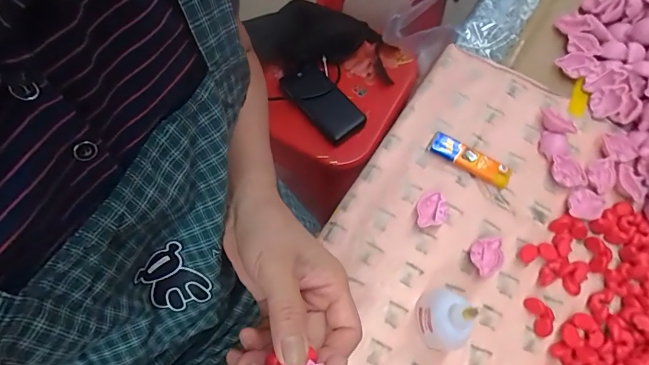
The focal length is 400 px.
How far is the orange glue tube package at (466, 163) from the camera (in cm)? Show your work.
Opposite edges: (431, 140), (508, 180)
True size ≈ 8.3 cm
Size in pixels = sqrt((508 - 431)^2 + (180 - 140)^2) = 87 px
Depth = focal length * true size / size in pixels = 400 * 8.3 / 87 = 38.2 cm
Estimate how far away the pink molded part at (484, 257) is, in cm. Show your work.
Opposite edges: (486, 237), (486, 278)
True size ≈ 3.6 cm
Size in pixels = 278 - 237 = 41 px
Depth = focal length * true size / size in pixels = 400 * 3.6 / 41 = 35.1 cm
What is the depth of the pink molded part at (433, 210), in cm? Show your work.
Opposite edges: (431, 192), (431, 226)
True size ≈ 3.1 cm
Size in pixels = 226 - 192 = 34 px
Depth = focal length * true size / size in pixels = 400 * 3.1 / 34 = 36.5 cm
